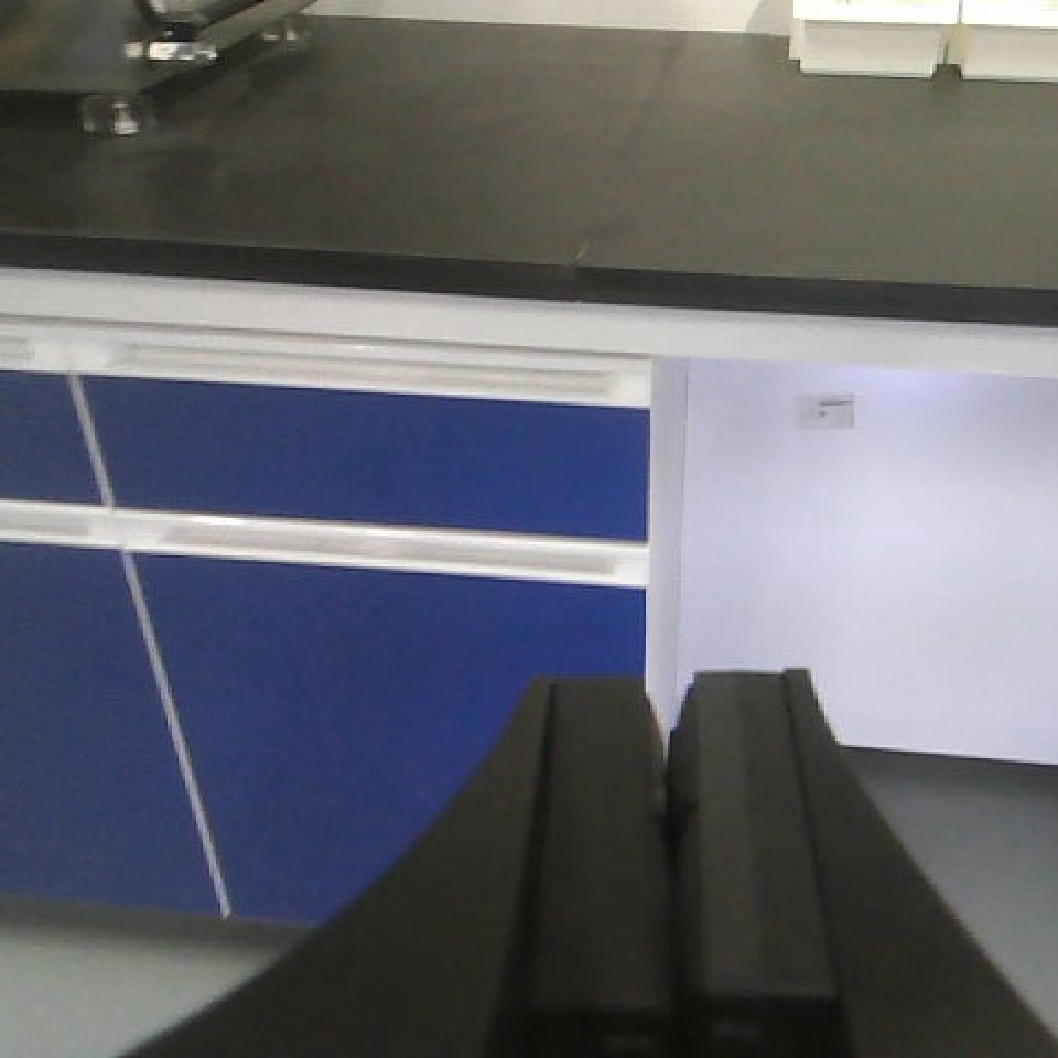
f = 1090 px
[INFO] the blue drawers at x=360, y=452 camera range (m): 0.75
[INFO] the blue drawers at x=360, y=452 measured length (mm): 382
